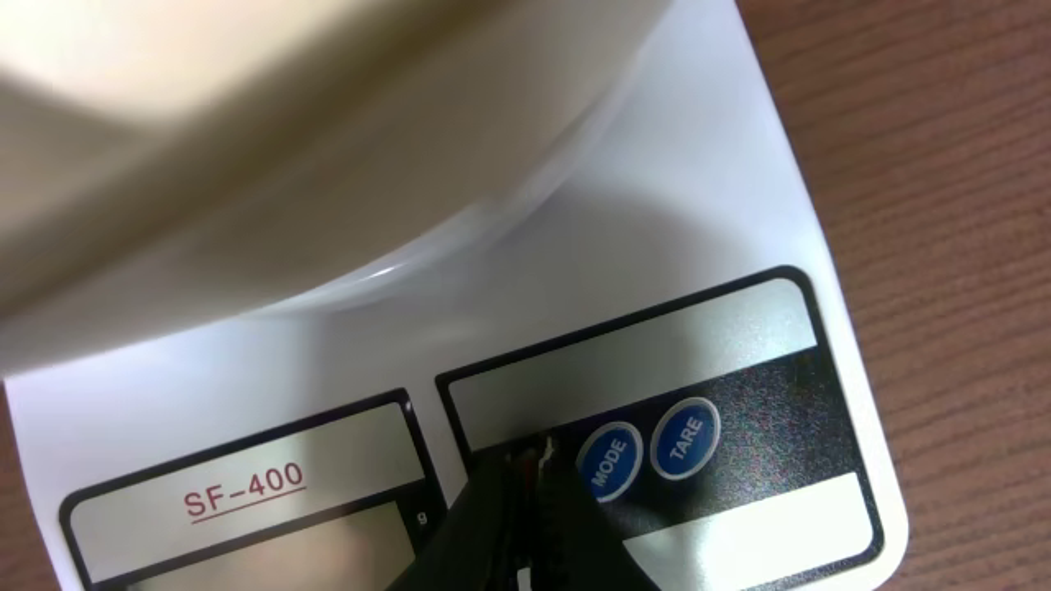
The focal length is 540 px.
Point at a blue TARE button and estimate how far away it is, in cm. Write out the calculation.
Location: (683, 444)
Endpoints: (666, 476), (705, 400)
Span in the image = √((705 − 666)² + (476 − 400)²) = 85 px
Physical span ≈ 1.5 cm
Depth = focal length × physical span / span in the image = 540 × 1.5 / 85 = 9.5 cm
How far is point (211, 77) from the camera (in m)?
0.113
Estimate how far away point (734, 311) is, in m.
0.092
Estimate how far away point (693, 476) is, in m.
0.093
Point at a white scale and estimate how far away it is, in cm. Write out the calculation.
Location: (247, 448)
Endpoints: (39, 523), (835, 276)
Span in the image = √((835 − 39)² + (523 − 276)²) = 833 px
Physical span ≈ 14.8 cm
Depth = focal length × physical span / span in the image = 540 × 14.8 / 833 = 9.6 cm
